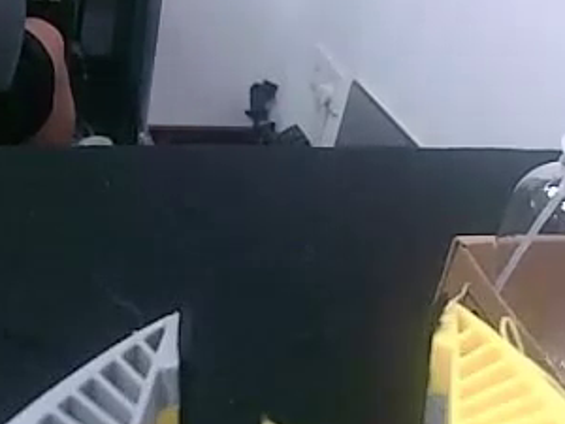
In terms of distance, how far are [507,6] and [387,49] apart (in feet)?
1.325

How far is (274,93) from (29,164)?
1.794 meters

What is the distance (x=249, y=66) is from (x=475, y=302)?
75.53 inches

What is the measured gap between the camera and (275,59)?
2194 millimetres

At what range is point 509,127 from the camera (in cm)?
124.3

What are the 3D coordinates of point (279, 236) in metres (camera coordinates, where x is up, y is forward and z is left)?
(-0.013, 0.447, 0.001)

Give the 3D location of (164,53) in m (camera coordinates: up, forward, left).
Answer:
(0.408, 2.199, 0.303)

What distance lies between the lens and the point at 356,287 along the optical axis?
41.9 cm

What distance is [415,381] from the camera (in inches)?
14.45

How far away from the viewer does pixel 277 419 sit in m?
0.334

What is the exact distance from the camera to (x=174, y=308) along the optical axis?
37.9cm

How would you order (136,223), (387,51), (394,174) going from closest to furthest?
(136,223) < (394,174) < (387,51)

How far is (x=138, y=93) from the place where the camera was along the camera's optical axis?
223.1cm

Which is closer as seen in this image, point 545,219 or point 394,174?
point 545,219

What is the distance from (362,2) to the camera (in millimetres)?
1727

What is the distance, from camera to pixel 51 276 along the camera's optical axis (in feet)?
1.262

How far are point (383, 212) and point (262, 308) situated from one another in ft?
0.412

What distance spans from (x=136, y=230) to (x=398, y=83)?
48.03 inches

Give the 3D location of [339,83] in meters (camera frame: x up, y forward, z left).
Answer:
(0.280, 1.861, -0.125)

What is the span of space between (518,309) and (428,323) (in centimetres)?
5.6

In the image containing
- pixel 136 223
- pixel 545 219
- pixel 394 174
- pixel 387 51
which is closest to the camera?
pixel 545 219

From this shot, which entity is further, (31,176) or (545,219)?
(31,176)

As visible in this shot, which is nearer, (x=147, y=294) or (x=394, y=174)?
(x=147, y=294)
